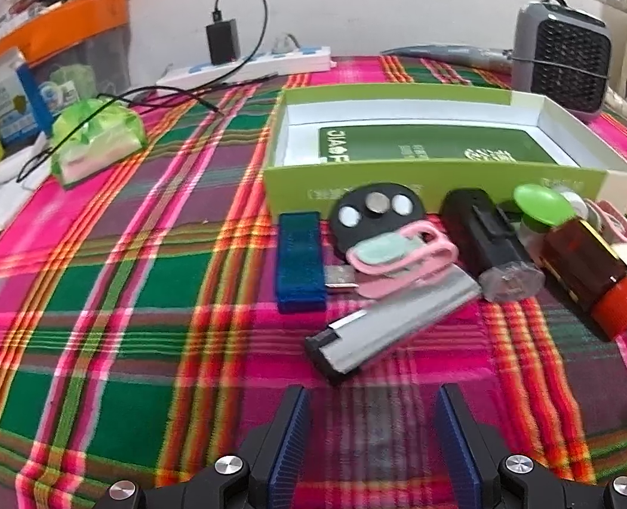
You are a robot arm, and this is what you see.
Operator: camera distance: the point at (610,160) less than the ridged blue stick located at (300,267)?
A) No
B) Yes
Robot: A) No
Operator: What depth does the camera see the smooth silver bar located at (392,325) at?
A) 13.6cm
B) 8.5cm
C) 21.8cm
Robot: A) 13.6cm
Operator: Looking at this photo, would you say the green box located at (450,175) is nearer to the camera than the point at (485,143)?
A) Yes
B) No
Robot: A) Yes
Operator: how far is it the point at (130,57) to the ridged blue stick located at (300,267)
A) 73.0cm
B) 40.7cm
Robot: A) 73.0cm
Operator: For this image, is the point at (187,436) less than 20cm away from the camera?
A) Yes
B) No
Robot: A) Yes
